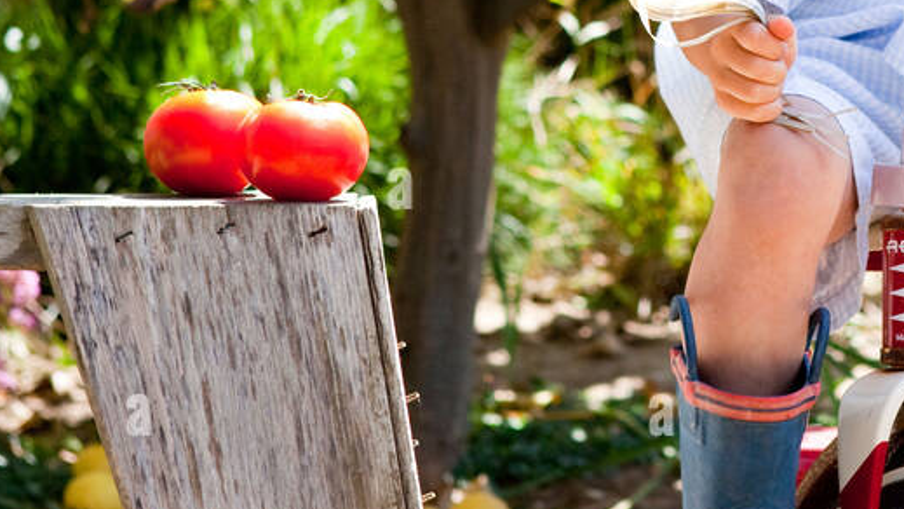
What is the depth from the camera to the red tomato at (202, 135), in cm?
176.6
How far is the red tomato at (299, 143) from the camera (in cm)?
172.9
